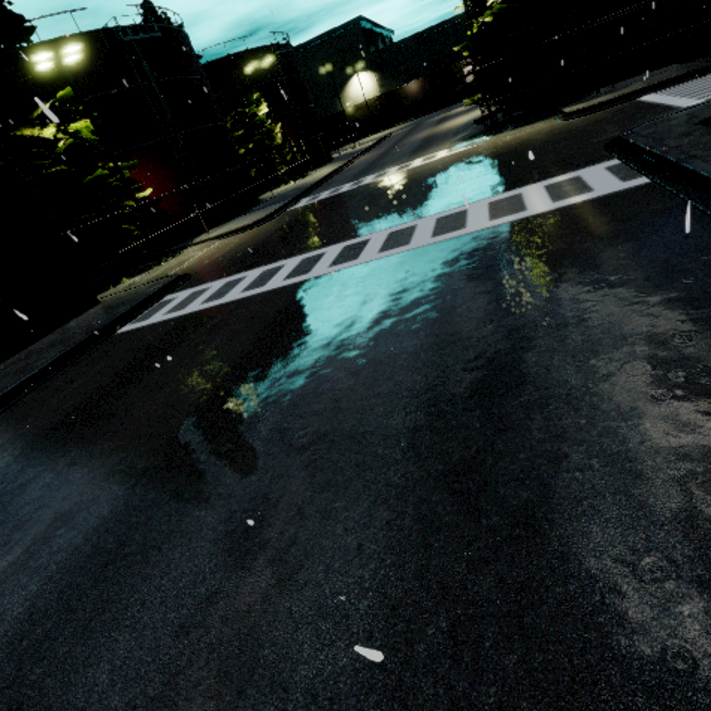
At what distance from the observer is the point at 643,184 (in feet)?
30.9

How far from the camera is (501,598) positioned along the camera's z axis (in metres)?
3.22

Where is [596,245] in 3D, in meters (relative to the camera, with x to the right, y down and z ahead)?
(3.90, -1.79, 7.62)

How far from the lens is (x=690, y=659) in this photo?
2.56 m

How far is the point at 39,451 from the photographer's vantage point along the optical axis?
8408 mm

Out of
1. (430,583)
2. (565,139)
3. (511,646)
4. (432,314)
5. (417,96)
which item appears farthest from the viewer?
(417,96)

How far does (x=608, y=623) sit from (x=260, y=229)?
23503mm

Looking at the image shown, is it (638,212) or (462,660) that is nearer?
(462,660)

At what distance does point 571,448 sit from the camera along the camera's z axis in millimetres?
4115

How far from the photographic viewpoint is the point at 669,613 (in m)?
2.78

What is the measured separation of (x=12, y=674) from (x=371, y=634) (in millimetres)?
3251

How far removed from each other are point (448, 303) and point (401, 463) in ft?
12.0

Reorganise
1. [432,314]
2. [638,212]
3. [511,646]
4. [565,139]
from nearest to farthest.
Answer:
[511,646] < [432,314] < [638,212] < [565,139]

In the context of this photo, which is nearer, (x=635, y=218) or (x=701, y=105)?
(x=635, y=218)

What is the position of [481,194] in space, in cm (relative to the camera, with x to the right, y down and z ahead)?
(364, -464, 1355)

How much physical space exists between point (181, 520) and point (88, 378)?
7598 millimetres

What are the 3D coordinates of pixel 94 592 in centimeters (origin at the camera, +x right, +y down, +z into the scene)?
(-252, 228, 473)

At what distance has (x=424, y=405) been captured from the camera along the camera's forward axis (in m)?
5.46

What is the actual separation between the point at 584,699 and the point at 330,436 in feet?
11.4

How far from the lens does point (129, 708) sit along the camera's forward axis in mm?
3515

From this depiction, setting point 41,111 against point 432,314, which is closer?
point 432,314

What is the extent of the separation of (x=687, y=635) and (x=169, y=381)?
8.51 metres

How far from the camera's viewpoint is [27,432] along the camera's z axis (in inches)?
375
